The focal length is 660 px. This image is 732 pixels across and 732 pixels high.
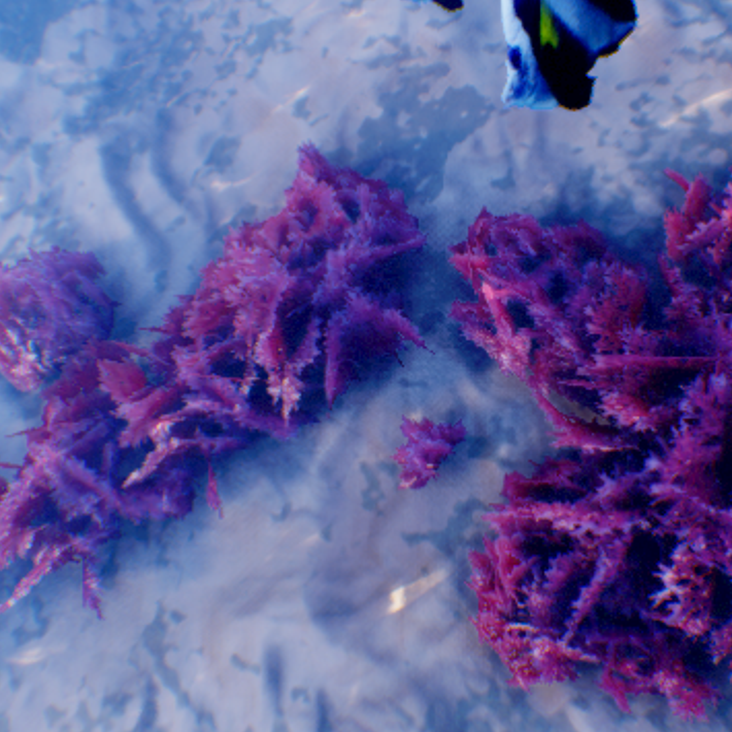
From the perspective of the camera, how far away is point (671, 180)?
12.1ft

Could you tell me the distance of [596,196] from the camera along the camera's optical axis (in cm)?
391

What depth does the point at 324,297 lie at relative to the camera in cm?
408

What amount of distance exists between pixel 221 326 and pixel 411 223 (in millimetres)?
1502

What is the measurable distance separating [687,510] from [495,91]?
132 inches

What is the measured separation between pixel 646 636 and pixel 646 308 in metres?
1.64

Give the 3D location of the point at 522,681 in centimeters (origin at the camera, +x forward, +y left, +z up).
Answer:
(288, -70, -137)

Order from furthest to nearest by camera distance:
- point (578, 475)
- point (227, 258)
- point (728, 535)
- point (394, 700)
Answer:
point (227, 258) → point (394, 700) → point (578, 475) → point (728, 535)

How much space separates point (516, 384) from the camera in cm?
370

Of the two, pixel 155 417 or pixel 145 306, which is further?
pixel 145 306

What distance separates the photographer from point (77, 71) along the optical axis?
23.9 feet

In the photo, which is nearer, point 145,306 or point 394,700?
point 394,700

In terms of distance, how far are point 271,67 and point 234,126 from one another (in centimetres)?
68

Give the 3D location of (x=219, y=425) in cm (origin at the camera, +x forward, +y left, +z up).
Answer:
(464, 94, -39)

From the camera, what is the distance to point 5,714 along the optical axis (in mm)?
4537

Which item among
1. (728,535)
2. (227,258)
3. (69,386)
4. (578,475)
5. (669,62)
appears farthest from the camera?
(69,386)

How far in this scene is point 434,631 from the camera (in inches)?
134

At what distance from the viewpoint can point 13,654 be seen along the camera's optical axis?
470cm

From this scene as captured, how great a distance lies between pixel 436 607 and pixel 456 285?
191cm

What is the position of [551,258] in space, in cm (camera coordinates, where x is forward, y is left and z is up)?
(390, -115, 66)

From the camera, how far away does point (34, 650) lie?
4631mm

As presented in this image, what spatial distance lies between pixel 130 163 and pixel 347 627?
4756 millimetres

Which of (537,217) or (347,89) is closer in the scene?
(537,217)
